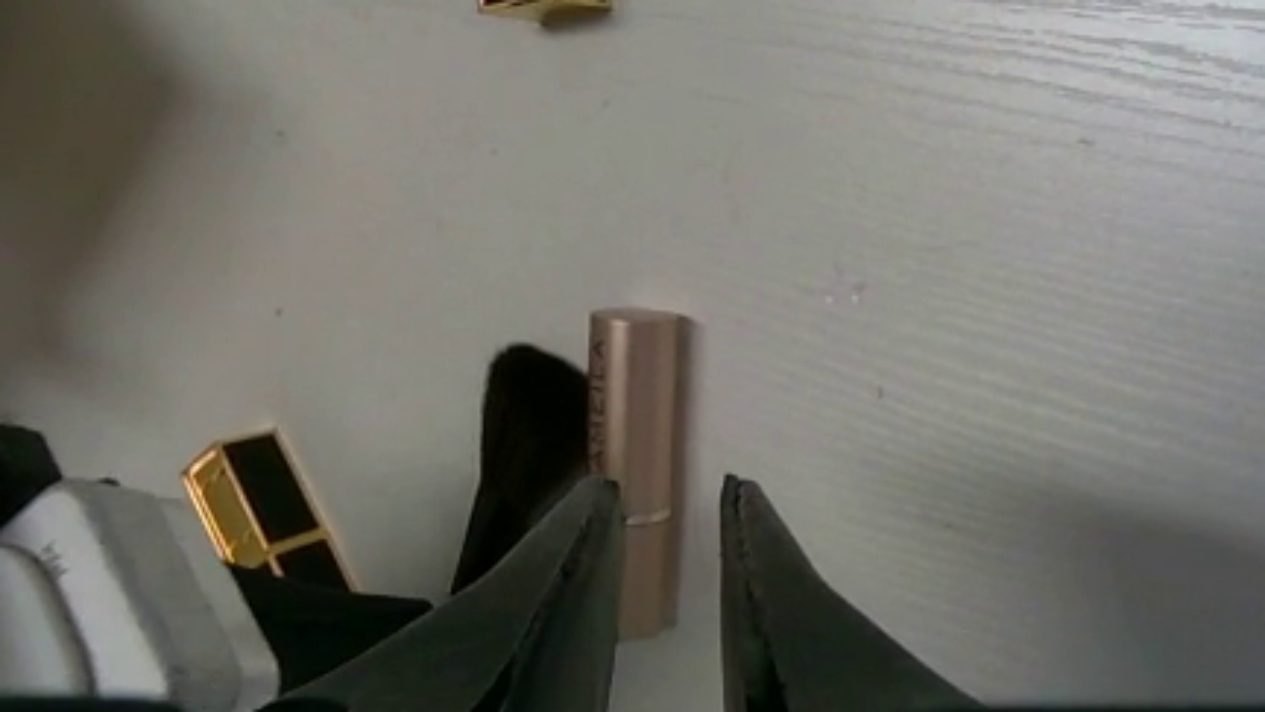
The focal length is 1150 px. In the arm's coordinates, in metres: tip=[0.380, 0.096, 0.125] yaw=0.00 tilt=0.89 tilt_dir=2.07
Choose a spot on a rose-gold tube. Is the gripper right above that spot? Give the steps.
Rose-gold tube: pixel (636, 344)
Where the gripper would land: (953, 395)
Offset right in the picture ≈ -0.071 m
Offset up in the picture ≈ 0.007 m
Picture right, in the arm's axes = (cos(yaw), sin(yaw)) = (cos(0.00), sin(0.00)) = (1.000, 0.000)
Picture up, in the arm's axes = (-sin(yaw), cos(yaw)) = (0.000, 1.000)
Move = offset right × picture right + offset up × picture up = -0.071 × (1.000, 0.000) + 0.007 × (0.000, 1.000) = (-0.071, 0.007) m
New position = tip + move = (0.380, 0.096) + (-0.071, 0.007) = (0.309, 0.103) m
Distance to move = √((-0.071)² + 0.007²) = 0.071 m
Lined up (within 0.02 m)? 0.071 ≥ 0.02, so no
